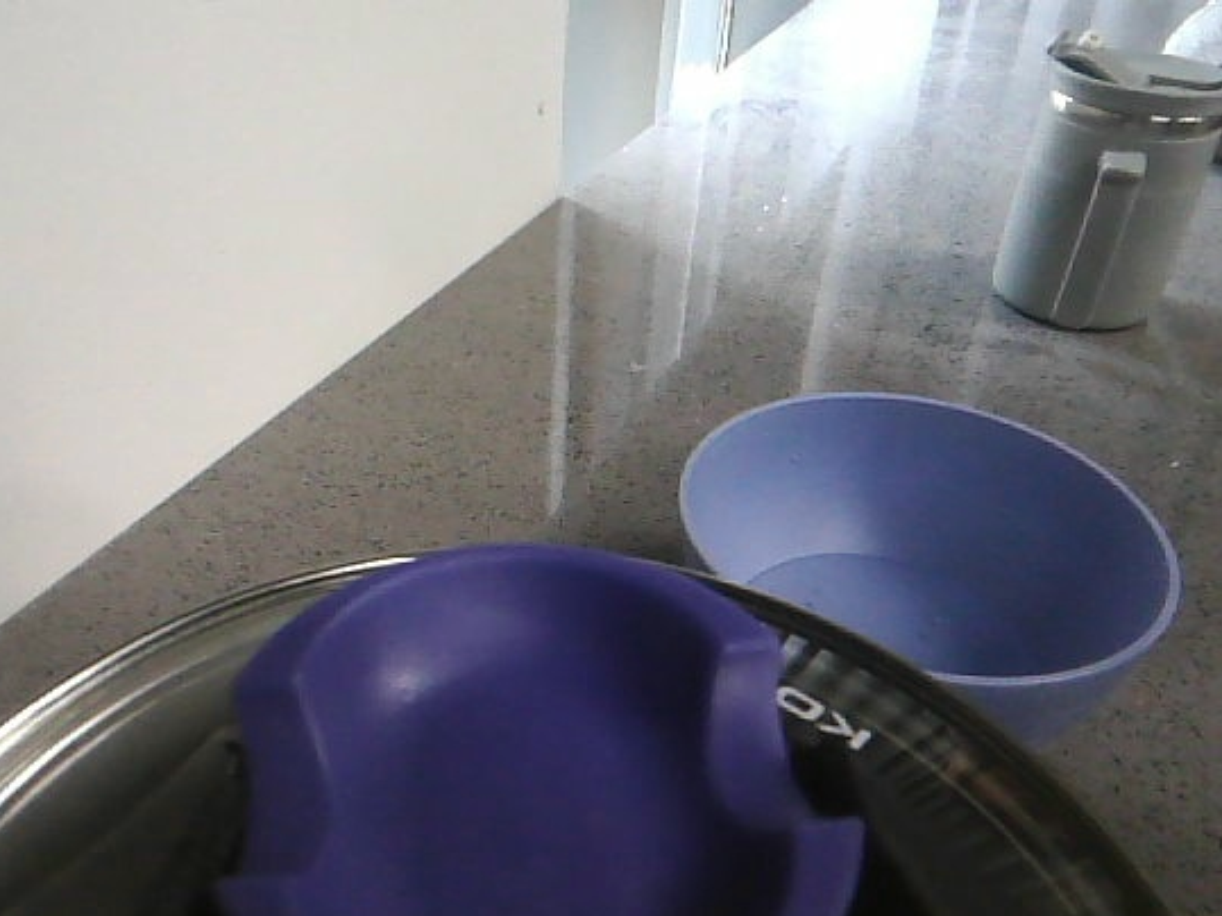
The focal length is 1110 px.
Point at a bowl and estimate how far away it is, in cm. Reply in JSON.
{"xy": [942, 547], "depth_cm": 43.1}
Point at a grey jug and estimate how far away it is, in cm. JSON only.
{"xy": [1112, 184], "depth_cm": 56.2}
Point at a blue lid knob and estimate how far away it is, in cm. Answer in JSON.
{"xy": [533, 751], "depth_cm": 10.9}
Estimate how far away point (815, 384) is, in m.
0.55
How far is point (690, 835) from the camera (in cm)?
10.0
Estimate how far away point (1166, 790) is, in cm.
35.4
